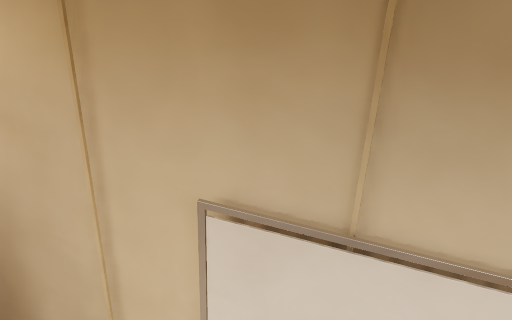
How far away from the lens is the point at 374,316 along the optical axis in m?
1.34

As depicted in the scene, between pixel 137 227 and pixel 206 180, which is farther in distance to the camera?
pixel 137 227

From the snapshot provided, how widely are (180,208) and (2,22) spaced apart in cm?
79.2

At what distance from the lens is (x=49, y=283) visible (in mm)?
2003

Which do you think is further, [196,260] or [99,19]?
[196,260]

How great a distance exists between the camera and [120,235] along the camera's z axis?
1.71 metres

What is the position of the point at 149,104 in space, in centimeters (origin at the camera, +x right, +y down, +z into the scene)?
(-31.4, -16.4, 139.5)

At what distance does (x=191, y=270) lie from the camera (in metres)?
1.66

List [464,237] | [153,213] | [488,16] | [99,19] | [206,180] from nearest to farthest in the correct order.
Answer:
1. [488,16]
2. [464,237]
3. [99,19]
4. [206,180]
5. [153,213]

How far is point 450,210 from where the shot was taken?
47.73 inches

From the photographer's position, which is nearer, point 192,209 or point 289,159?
point 289,159

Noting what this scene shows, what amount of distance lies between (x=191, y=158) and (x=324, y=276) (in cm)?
52.1

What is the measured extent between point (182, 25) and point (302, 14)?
327mm

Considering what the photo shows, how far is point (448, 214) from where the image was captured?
4.000ft

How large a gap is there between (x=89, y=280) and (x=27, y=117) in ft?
2.30

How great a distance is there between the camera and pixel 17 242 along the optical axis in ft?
6.40

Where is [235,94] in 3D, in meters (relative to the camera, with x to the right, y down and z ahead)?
(-0.055, -0.177, 1.279)

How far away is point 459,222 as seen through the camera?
3.998 ft

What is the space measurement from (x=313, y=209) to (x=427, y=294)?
0.37 m

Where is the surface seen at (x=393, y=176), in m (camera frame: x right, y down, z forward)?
(0.356, 0.043, 1.225)

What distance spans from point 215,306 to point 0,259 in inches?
43.13

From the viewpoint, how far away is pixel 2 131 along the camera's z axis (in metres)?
1.68

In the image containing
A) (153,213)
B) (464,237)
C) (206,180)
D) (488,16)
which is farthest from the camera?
(153,213)
